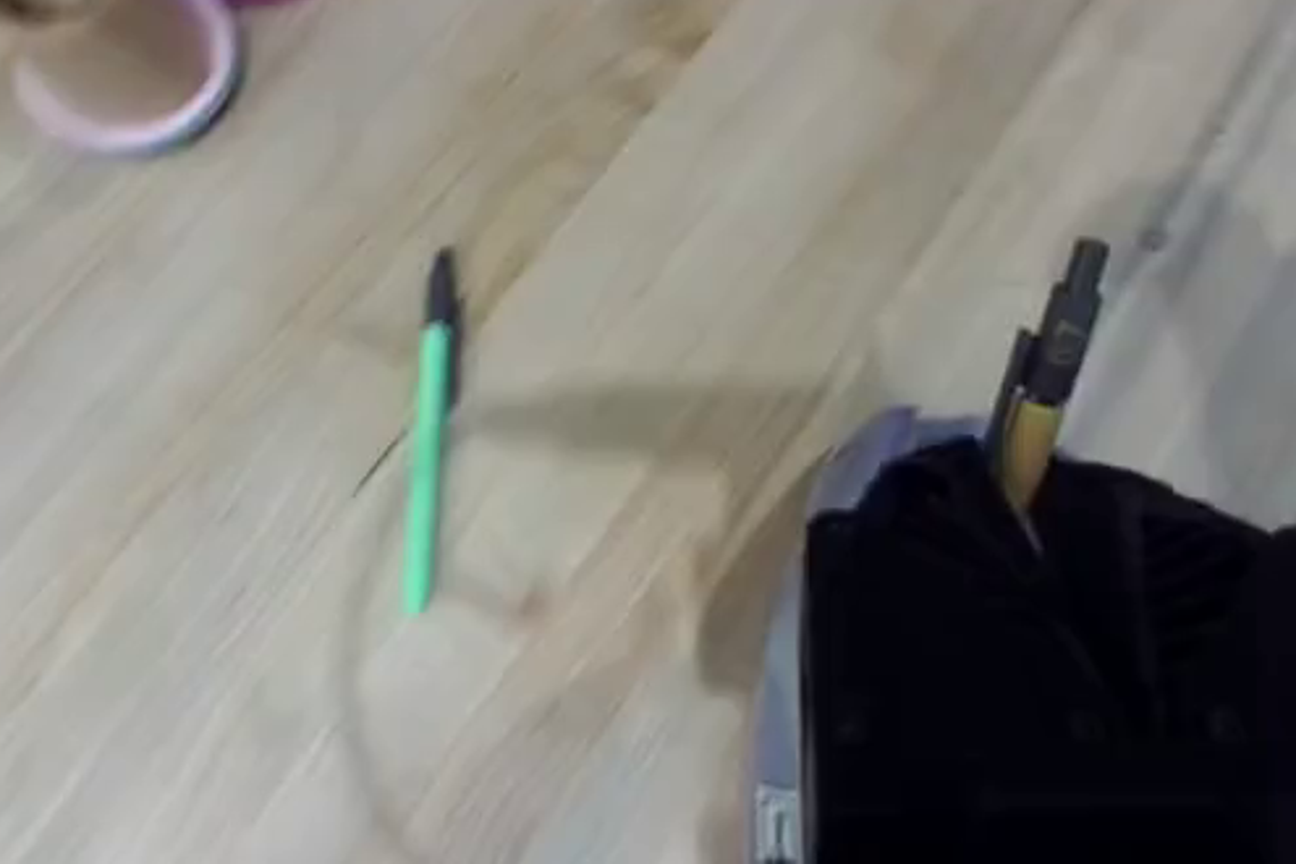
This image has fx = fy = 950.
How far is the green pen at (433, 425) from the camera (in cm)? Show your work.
Physical span ≈ 14.8 cm
Endpoints: (419, 612), (447, 249)
Apparent span = sqrt((447 - 419)^2 + (612 - 249)^2) = 364 px
Distance from the camera = focal length * physical span / apparent span = 950 * 14.8 / 364 = 38.6 cm
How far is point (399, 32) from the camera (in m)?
0.42
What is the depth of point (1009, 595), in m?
0.15
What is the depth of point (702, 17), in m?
0.44
